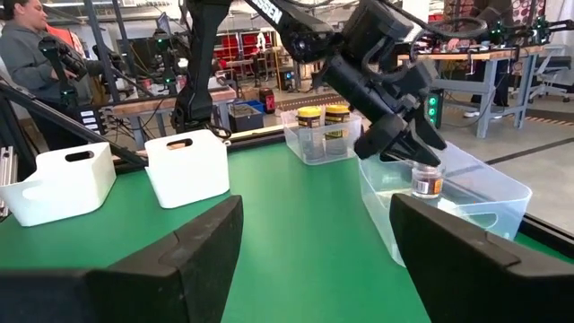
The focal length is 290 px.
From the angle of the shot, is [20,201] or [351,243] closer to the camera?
[351,243]

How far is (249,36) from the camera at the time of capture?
4.657 meters

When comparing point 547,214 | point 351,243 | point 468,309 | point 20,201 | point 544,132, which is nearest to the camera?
point 468,309

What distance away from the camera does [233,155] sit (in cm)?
76.2

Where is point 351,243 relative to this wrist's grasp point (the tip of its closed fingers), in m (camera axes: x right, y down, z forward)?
(0.072, 0.087, 0.261)

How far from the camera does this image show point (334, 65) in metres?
0.407

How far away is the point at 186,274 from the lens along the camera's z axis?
0.196 feet

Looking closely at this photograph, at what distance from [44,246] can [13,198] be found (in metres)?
0.113

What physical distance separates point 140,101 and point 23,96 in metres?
1.536

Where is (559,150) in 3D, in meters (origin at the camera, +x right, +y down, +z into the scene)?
(2.435, -0.094, 2.567)

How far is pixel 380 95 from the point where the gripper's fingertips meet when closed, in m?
0.333

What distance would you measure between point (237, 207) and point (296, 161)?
575 millimetres

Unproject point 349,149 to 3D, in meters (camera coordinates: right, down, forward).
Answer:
(0.138, -0.025, 0.639)

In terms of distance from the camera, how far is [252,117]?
106.77 inches

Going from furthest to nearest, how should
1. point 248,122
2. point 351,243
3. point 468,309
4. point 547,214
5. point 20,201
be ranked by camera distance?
1. point 248,122
2. point 547,214
3. point 20,201
4. point 351,243
5. point 468,309

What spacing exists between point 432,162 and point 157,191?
452 millimetres

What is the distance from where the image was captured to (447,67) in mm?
3636

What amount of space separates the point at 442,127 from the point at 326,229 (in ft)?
12.193

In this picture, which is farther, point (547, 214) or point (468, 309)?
point (547, 214)

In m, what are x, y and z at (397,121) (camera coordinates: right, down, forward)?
(0.139, -0.049, 0.362)

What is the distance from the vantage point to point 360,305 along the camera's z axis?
0.917ft

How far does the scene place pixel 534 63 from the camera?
3.338 metres

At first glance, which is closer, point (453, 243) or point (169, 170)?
point (453, 243)

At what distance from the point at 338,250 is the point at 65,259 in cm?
40.1

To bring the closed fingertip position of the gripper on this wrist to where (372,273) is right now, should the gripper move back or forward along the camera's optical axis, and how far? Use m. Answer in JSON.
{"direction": "forward", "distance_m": 0.207}

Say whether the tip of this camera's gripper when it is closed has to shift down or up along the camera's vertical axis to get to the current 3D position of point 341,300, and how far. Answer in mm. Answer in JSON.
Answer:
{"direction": "down", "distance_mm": 121}

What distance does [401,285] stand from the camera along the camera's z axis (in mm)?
294
